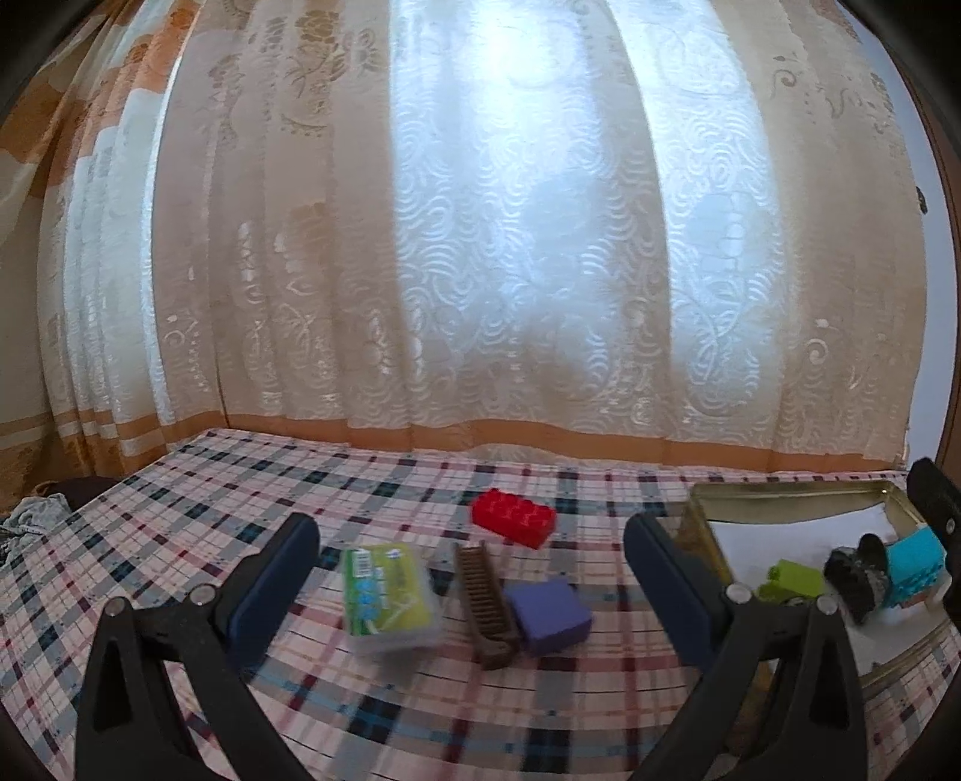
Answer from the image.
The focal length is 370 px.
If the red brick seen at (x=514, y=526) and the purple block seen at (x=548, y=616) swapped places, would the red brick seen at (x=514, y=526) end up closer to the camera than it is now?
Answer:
yes
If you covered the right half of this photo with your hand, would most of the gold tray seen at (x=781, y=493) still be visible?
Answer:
no
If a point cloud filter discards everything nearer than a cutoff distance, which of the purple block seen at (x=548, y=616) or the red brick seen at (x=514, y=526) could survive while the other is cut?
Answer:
the red brick
